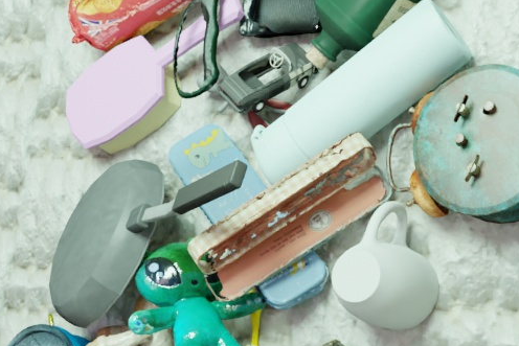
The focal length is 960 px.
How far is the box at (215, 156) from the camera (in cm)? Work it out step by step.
Edges: (191, 132), (308, 299)
Actual size: about 19.1 cm
Apparent size = sqrt((308 - 191)^2 + (299 - 132)^2) = 204 px
Depth = focal length * actual size / apparent size = 960 * 19.1 / 204 = 89.9 cm
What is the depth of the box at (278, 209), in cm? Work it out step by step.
Edges: (201, 272), (375, 158)
Actual size: about 18.1 cm
Apparent size = sqrt((375 - 201)^2 + (272 - 158)^2) = 208 px
Depth = focal length * actual size / apparent size = 960 * 18.1 / 208 = 83.5 cm
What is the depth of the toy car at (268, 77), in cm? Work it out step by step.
Edges: (223, 97), (308, 59)
Actual size: about 8.7 cm
Apparent size = sqrt((308 - 223)^2 + (97 - 59)^2) = 93 px
Depth = focal length * actual size / apparent size = 960 * 8.7 / 93 = 89.8 cm
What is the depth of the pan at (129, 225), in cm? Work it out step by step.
Edges: (70, 323), (241, 161)
Actual size: about 21.2 cm
Apparent size = sqrt((241 - 70)^2 + (323 - 161)^2) = 236 px
Depth = focal length * actual size / apparent size = 960 * 21.2 / 236 = 86.2 cm
